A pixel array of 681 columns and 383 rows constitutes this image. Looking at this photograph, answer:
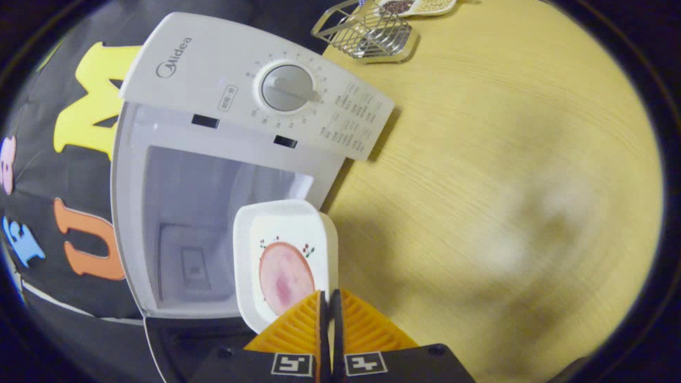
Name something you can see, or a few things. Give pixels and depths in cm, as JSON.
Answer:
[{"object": "light wood table", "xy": [502, 178], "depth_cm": 14.2}]

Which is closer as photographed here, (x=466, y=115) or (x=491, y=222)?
(x=491, y=222)

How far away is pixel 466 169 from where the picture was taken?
6.56 inches

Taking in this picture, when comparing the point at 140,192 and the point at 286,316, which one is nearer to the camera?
the point at 286,316

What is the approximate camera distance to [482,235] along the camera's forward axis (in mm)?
147

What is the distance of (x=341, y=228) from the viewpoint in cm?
26.7

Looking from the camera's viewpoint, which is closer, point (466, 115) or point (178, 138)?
point (178, 138)

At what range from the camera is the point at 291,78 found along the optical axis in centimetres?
14.3

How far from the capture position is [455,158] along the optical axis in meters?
0.176

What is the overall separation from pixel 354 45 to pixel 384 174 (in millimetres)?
199

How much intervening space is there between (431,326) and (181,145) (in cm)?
28.2

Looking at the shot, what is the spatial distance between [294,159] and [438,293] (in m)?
0.201

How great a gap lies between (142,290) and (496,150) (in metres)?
0.405

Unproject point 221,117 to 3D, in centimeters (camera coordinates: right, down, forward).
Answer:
(-8.2, -6.1, 13.3)

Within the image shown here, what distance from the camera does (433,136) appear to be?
19.5 centimetres

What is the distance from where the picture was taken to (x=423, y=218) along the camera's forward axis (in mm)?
192

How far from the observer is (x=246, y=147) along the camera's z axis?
18.7 centimetres

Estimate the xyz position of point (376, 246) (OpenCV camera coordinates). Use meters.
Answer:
(0.038, 0.064, 0.225)
